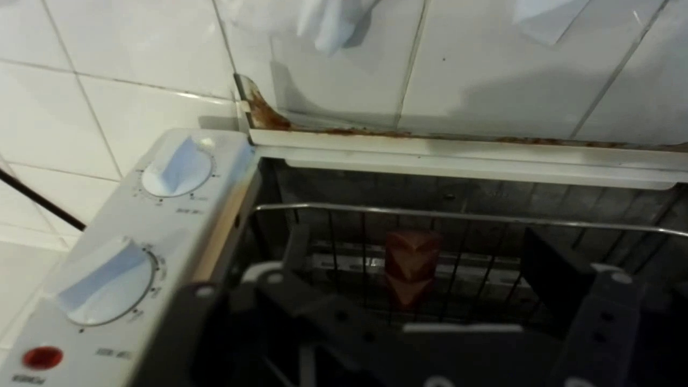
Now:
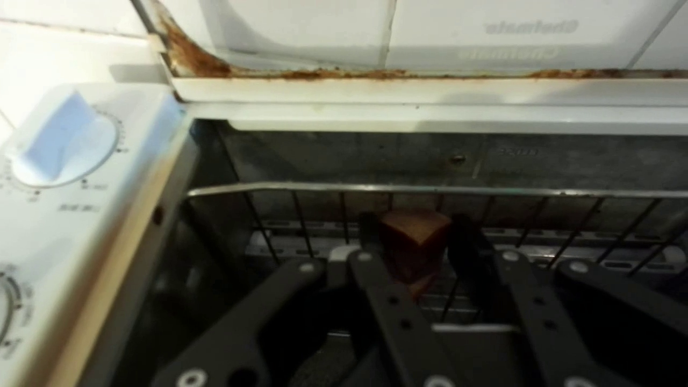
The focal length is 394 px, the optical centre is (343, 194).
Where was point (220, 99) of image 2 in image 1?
[281, 144]
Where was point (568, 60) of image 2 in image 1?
[525, 131]
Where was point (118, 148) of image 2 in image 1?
[213, 174]
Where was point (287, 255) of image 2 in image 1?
[314, 266]
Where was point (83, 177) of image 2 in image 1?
[190, 192]
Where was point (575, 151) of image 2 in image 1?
[536, 195]
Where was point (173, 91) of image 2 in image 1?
[248, 137]
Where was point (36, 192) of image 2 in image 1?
[160, 200]
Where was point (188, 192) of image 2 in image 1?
[256, 207]
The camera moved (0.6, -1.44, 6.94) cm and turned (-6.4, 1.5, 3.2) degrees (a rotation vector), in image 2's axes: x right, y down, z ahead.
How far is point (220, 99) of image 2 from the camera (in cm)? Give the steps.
In image 1: (281, 144)
Lens distortion: small
Without the rotation = (281, 144) rotated by (6.4, -1.5, -3.2) degrees = (265, 102)
Disparity in x = 265 - 220 = 45 px
Pixels from centre = 265 - 343 = -78 px
Depth = (focal length · move right - pixels from centre · move ahead) / disparity = (394 · 0.6 - (-78) · 6.94) / 45 = (236.4 - (-541.32)) / 45 = 777.72 / 45 = 17.3 cm
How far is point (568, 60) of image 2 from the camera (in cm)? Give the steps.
In image 1: (525, 131)
Lens distortion: small
Without the rotation = (525, 131) rotated by (6.4, -1.5, -3.2) degrees = (512, 76)
Disparity in x = 512 - 568 = -56 px
Pixels from centre = 512 - 343 = 169 px
Depth = (focal length · move right - pixels from centre · move ahead) / disparity = (394 · 0.6 - 169 · 6.94) / (-56) = (236.4 - 1172.86) / (-56) = -936.46 / (-56) = 16.7 cm
